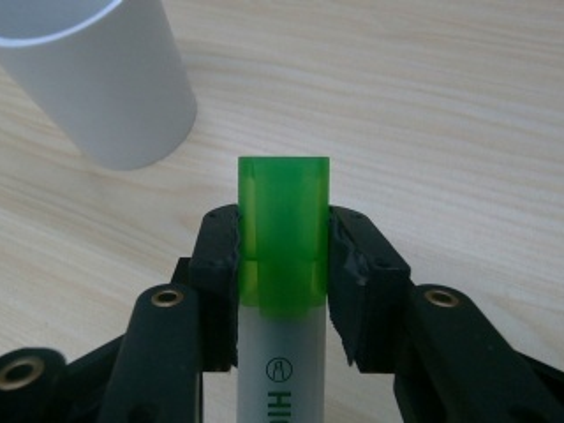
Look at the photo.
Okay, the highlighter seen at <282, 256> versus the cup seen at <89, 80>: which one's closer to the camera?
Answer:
the highlighter
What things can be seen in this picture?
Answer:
There is a white marker with a green cap, a pale grey cup, a black gripper and a light wood-grain surface.
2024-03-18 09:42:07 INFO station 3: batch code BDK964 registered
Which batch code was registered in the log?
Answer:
The registered batch code was BDK964.
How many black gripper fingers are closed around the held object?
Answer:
Two black gripper fingers are holding it.
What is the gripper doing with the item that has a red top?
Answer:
The top is green, not red, and the gripper is holding the item between its fingers.
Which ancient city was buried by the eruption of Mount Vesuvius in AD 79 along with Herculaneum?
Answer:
Pompeii
